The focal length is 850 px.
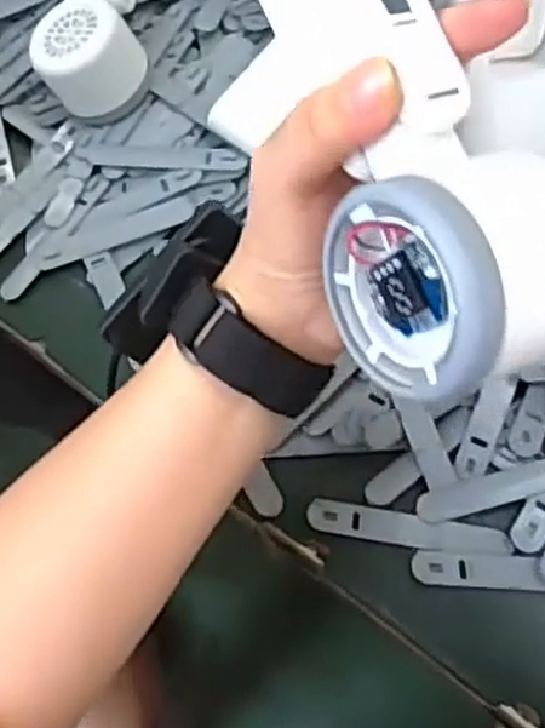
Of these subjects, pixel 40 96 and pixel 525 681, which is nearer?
pixel 525 681

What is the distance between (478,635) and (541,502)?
0.226 ft

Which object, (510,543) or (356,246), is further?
(510,543)

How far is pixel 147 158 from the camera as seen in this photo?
1.632ft

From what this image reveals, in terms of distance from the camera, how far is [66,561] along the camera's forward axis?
0.296m

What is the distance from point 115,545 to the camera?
301 millimetres

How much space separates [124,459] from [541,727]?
228mm

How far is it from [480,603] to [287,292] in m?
0.207

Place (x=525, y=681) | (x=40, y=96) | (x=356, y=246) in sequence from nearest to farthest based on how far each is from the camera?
(x=356, y=246) → (x=525, y=681) → (x=40, y=96)

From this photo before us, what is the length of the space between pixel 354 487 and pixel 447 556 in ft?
0.172

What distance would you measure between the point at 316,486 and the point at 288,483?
0.014 meters

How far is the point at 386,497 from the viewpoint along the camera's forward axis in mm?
427

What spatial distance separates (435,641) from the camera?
406 mm

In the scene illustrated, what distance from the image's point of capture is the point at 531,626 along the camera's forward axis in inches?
16.16

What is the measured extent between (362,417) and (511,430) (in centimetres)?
7.5

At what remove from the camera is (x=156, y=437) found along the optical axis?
0.975ft

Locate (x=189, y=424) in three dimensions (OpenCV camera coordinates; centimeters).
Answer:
(-3.0, 2.0, 29.8)

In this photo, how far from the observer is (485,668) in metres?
0.405

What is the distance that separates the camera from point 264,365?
11.43 inches

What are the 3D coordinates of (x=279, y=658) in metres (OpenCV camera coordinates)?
(0.003, 0.364, 1.107)

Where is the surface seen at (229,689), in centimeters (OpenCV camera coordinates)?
(-5.8, 39.6, 108.5)

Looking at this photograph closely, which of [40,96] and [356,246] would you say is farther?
[40,96]

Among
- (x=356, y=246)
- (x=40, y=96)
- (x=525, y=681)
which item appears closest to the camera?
(x=356, y=246)
